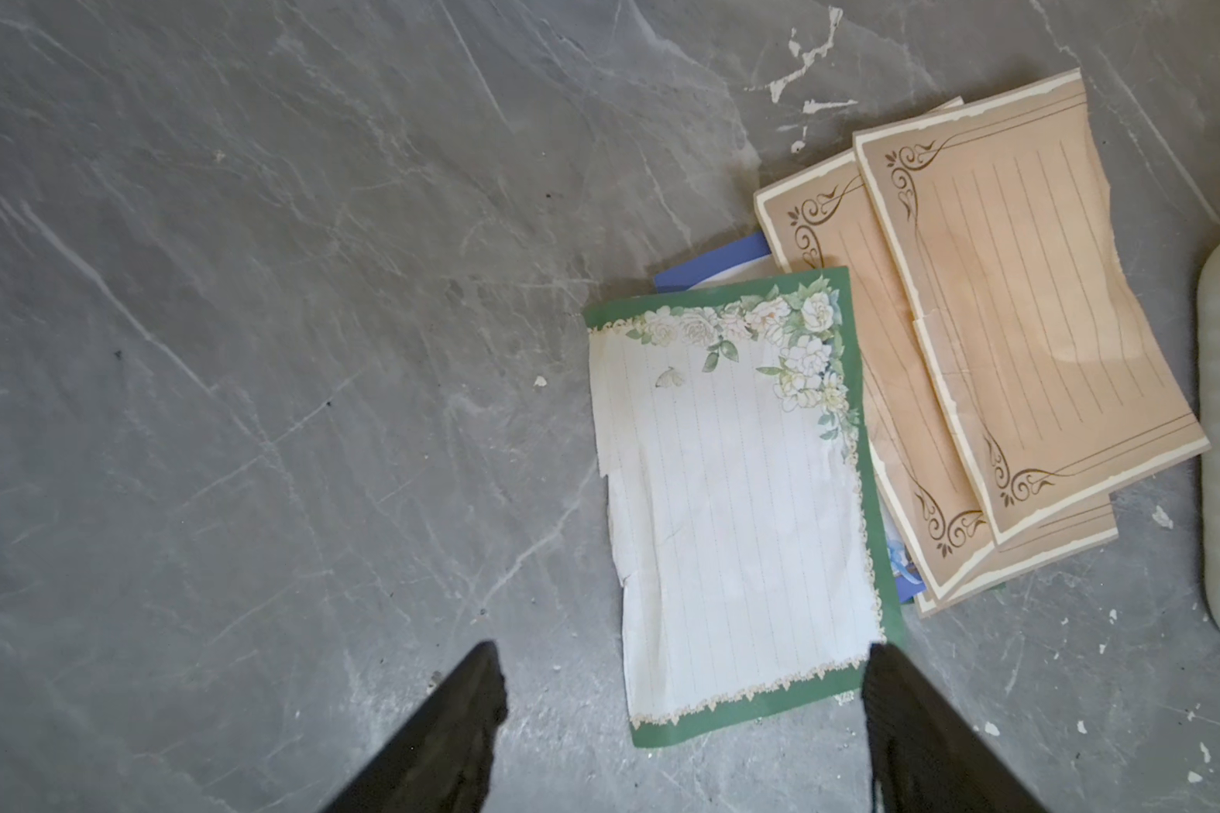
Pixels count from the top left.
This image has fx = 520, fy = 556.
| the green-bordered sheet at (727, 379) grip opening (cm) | 11.6 |
